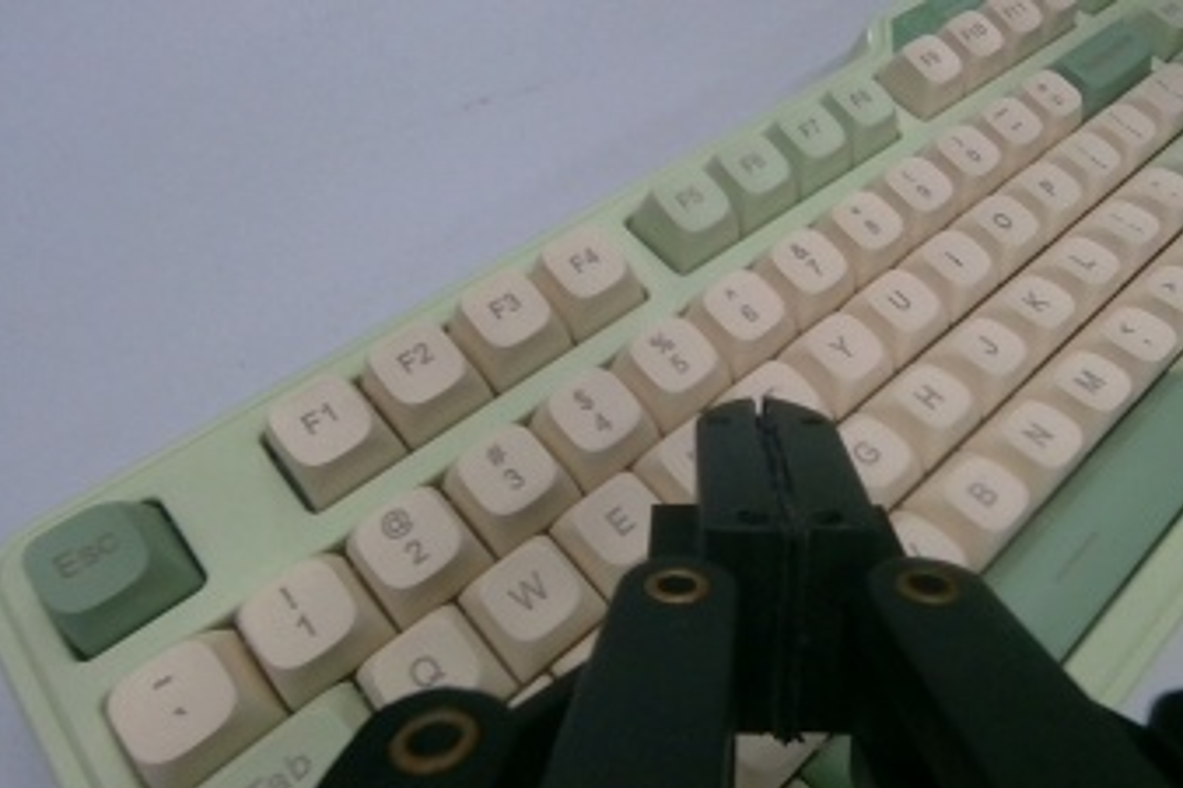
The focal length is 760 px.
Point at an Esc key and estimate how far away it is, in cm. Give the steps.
Location: (106, 572)
Edges: (76, 516), (145, 622)
Size in the image = √((145 - 76)² + (622 - 516)²) = 126 px
Actual size ≈ 1.9 cm
Depth = focal length × actual size / size in the image = 760 × 1.9 / 126 = 11.5 cm
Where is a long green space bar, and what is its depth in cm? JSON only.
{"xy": [1132, 478], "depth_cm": 14.0}
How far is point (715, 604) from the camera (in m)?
0.07
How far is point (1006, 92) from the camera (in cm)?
20.4
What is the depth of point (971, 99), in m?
0.20
